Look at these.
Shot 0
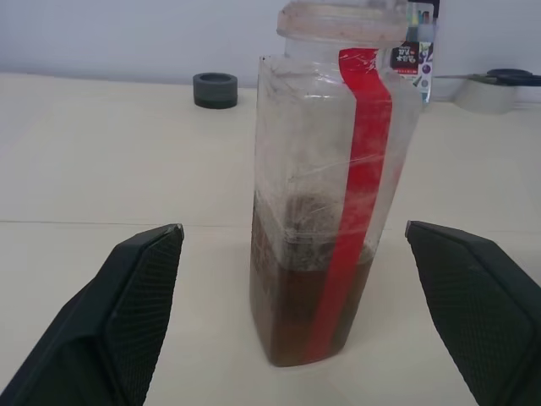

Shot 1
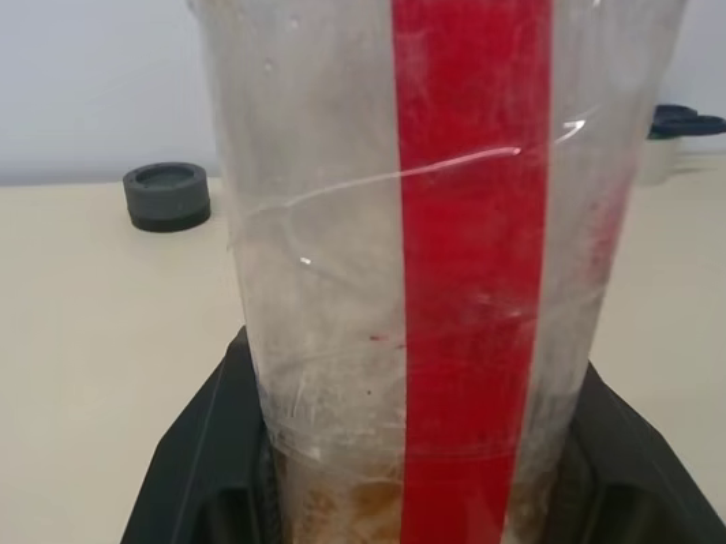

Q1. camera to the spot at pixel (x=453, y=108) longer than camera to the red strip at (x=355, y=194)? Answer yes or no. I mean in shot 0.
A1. yes

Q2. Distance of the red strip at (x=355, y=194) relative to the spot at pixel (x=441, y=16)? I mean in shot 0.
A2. ~61.7 centimeters

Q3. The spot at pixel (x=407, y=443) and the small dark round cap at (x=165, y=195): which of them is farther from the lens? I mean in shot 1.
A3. the small dark round cap at (x=165, y=195)

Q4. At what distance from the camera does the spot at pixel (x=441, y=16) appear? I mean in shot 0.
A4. ~57.3 centimeters

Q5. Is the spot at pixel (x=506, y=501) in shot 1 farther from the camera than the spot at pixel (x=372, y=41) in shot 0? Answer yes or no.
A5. no

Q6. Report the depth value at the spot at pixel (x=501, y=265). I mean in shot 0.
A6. ~6.9 centimeters

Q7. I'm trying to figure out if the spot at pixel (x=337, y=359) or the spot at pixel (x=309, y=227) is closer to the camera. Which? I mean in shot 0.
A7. the spot at pixel (x=309, y=227)

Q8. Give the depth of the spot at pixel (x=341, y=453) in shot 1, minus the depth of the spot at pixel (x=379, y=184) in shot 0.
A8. -5.3 centimeters

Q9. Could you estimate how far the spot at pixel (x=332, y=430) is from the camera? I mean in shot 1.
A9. ~6.2 centimeters

